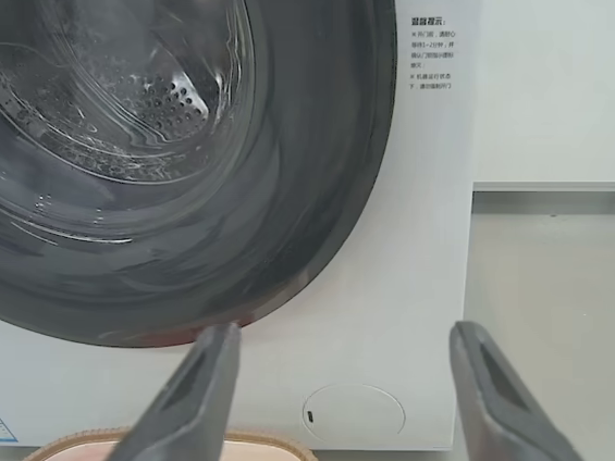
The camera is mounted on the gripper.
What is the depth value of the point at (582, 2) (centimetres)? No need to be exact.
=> 86 centimetres.
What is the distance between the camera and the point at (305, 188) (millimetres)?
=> 416 millimetres.
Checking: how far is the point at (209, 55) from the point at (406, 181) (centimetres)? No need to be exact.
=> 18 centimetres.
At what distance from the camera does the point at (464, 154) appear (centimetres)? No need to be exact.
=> 41 centimetres.
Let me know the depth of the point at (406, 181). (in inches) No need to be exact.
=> 17 inches.
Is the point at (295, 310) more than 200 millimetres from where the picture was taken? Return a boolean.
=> True
